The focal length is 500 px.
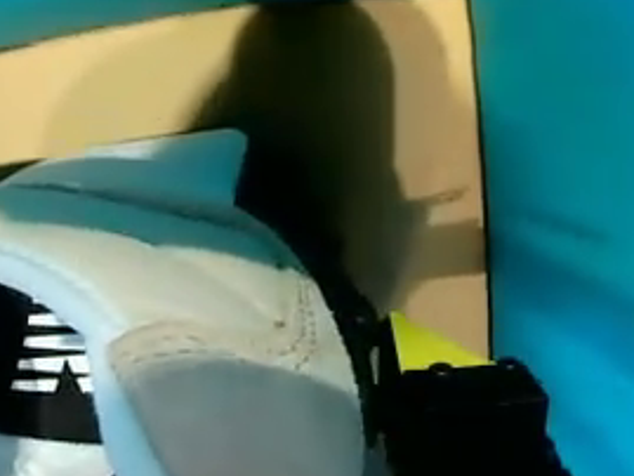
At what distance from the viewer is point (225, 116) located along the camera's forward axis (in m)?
0.146

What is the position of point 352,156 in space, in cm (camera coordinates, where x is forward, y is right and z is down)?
(15.3, 1.1, -2.5)

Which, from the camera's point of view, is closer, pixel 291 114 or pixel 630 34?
pixel 630 34

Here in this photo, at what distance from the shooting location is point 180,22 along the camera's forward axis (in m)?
0.137

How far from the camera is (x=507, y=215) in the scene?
5.82 inches

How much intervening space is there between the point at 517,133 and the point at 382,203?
1.90 inches

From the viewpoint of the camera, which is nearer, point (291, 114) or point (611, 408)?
point (611, 408)

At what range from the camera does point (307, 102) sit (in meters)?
0.148

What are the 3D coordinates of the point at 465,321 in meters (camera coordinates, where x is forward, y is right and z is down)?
(0.172, 0.053, 0.032)

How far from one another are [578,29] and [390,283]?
10.1 centimetres

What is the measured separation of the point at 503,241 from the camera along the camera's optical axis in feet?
0.506

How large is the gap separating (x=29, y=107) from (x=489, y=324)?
17.6cm

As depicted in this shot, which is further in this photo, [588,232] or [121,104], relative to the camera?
[121,104]

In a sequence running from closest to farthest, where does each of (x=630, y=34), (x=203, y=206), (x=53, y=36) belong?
(x=630, y=34) → (x=203, y=206) → (x=53, y=36)

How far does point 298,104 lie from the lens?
14.7 cm

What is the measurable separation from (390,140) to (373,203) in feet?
0.069

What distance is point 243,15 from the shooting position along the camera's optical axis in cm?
13.9

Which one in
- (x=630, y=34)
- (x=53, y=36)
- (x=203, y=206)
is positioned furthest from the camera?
(x=53, y=36)

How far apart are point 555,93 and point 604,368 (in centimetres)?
7.1

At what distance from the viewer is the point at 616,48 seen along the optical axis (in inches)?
3.17

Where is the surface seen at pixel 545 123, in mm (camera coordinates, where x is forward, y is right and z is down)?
(115, 59, -28)

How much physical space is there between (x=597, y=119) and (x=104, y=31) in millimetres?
141

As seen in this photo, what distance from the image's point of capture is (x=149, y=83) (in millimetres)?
141
